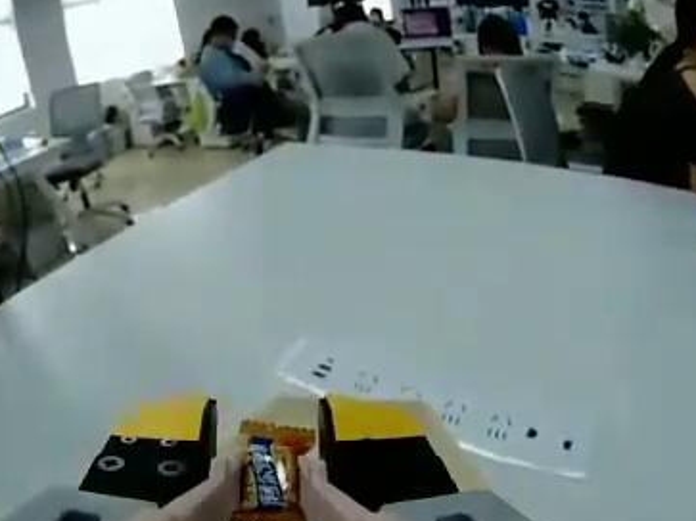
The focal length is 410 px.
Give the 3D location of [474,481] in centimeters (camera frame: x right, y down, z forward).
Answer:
(9.0, 14.8, 23.4)

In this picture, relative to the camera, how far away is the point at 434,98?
1665mm

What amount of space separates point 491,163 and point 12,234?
2711 millimetres

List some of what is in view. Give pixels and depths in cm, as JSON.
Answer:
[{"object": "orange-wrapped candy", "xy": [267, 479], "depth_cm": 9.9}]

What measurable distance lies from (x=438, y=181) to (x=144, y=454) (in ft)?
2.297

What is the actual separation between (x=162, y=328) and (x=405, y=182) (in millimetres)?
481

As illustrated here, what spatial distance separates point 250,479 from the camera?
0.320ft

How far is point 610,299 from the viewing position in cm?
39.7

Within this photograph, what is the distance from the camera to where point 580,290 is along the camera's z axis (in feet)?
1.383

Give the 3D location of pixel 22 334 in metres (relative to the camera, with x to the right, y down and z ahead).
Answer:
(-0.424, 0.116, 0.408)

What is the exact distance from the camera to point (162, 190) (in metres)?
2.868

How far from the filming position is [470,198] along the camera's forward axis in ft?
2.099

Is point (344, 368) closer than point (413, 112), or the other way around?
point (344, 368)

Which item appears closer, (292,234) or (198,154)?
(292,234)

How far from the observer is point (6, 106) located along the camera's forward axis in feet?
9.532

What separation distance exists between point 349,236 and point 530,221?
0.890 feet

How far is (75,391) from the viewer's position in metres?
0.337

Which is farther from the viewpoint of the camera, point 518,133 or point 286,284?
point 518,133
